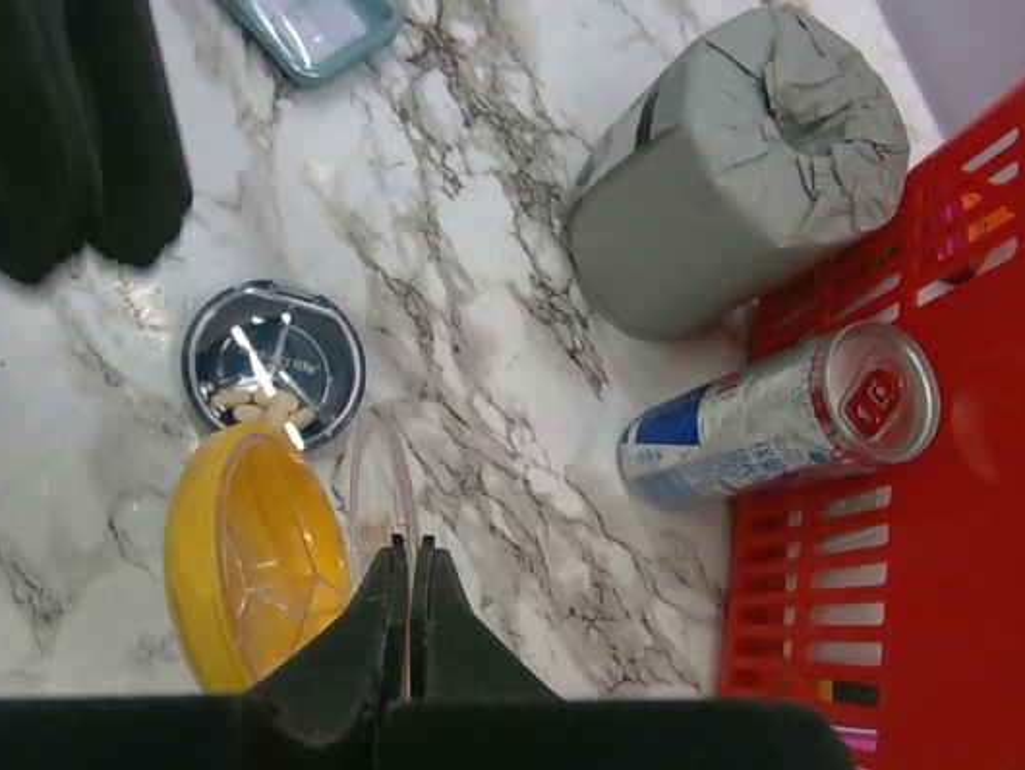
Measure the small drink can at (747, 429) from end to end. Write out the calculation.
True size ≈ 13.9 cm
Edges: (619, 466), (935, 376)
Apparent size = √((935 - 619)² + (466 - 376)²) = 329 px
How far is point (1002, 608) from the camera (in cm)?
22.9
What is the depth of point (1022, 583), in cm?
22.6
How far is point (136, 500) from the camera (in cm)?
30.4
